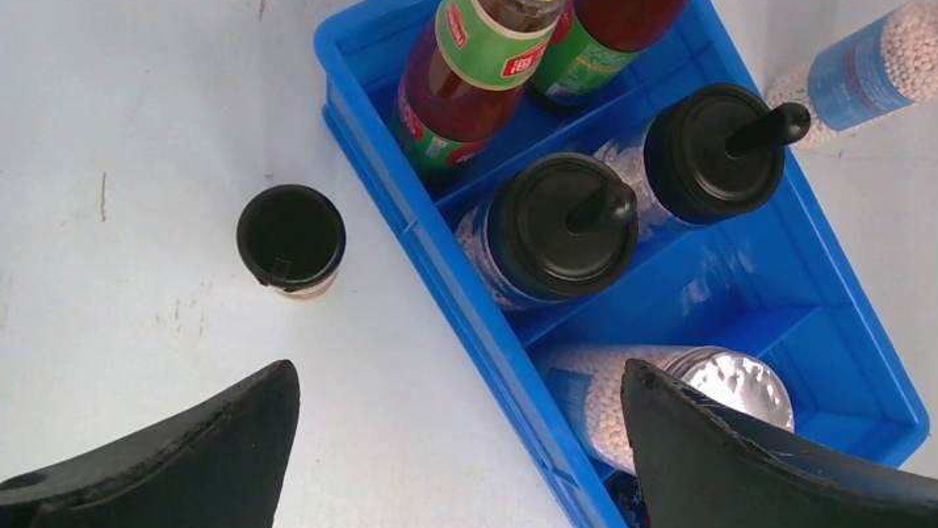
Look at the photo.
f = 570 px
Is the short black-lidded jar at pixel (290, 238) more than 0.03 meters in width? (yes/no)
Yes
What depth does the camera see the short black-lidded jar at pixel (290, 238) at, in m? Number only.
0.217
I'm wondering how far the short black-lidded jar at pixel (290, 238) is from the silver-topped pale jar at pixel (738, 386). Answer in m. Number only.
0.176
